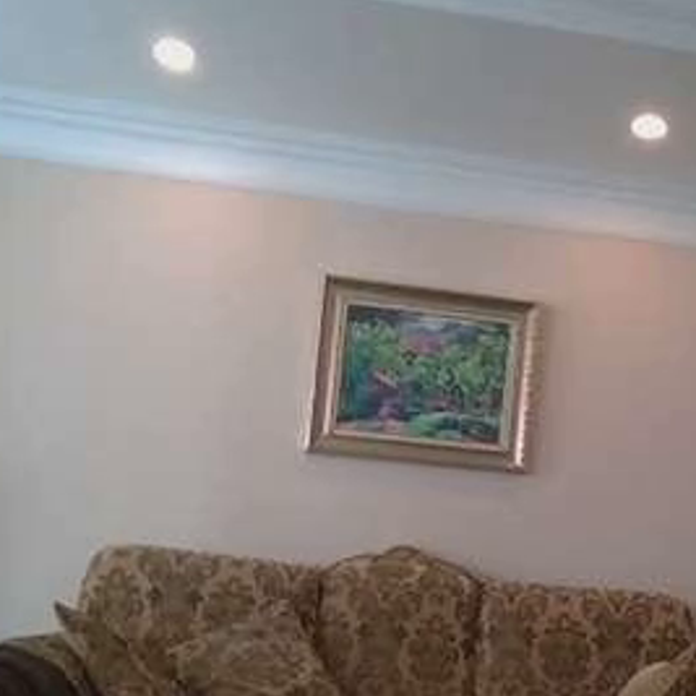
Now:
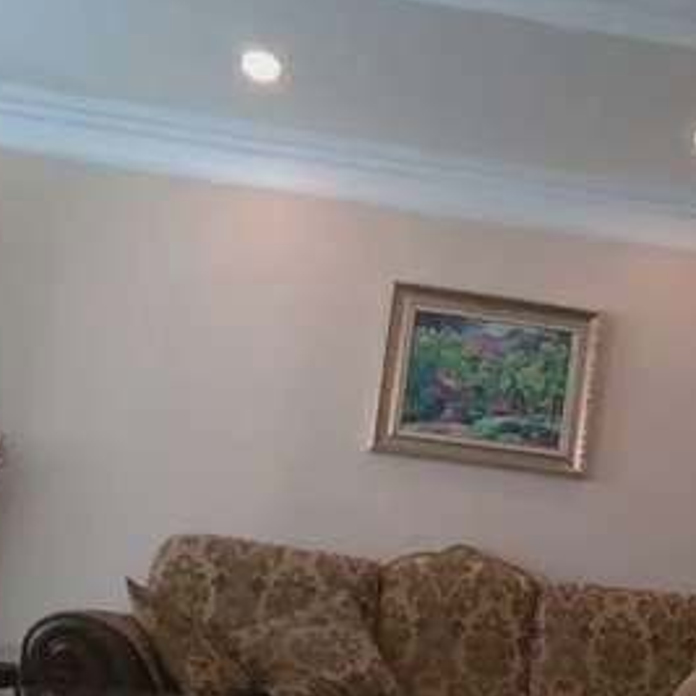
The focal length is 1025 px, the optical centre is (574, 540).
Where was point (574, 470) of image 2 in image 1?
[515, 465]
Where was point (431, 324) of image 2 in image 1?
[364, 319]
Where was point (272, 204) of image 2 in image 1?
[194, 196]
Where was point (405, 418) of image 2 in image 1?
[341, 417]
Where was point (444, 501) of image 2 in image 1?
[384, 501]
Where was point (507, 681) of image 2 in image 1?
[451, 686]
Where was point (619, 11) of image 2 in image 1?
[548, 3]
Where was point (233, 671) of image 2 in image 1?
[171, 691]
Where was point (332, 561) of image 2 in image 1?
[269, 569]
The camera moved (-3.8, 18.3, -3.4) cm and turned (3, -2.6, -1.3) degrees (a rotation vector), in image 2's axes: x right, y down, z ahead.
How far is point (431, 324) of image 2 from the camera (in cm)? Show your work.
Match in image 1: (364, 319)
Lens distortion: small
With the camera's turn undone = (364, 319) rotated by (-3, 2.6, 1.3) degrees = (418, 372)
Shift in y = 372 - 324 = 48 px
Pixels from centre = 372 - 540 = -168 px
Depth = (focal length * move down - pixels from centre * move ahead) / shift = (1025 * 18.3 - (-168) * (-3.4)) / 48 = (18757.5 - 571.2) / 48 = 18186.3 / 48 = 378.9 cm
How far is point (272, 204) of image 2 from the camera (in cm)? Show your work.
Match in image 1: (194, 196)
Lens distortion: small
With the camera's turn undone = (194, 196) rotated by (-3, 2.6, 1.3) degrees = (259, 252)
Shift in y = 252 - 204 = 48 px
Pixels from centre = 252 - 540 = -288 px
Depth = (focal length * move down - pixels from centre * move ahead) / shift = (1025 * 18.3 - (-288) * (-3.4)) / 48 = (18757.5 - 979.2) / 48 = 17778.3 / 48 = 370.4 cm
